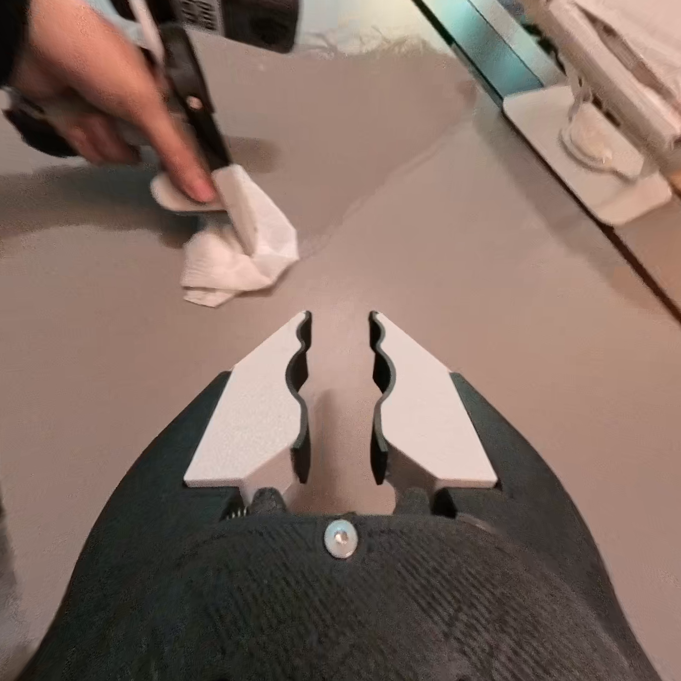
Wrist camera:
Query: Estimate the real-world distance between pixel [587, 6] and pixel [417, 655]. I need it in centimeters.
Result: 47.3
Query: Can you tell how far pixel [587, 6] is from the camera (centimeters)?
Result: 26.5
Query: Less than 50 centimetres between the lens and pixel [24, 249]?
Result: yes
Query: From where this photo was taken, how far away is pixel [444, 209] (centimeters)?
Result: 30.7
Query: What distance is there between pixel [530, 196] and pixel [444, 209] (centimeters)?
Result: 12.1
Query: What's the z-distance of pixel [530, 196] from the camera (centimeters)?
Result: 33.9
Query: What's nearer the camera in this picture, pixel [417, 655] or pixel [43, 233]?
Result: pixel [417, 655]
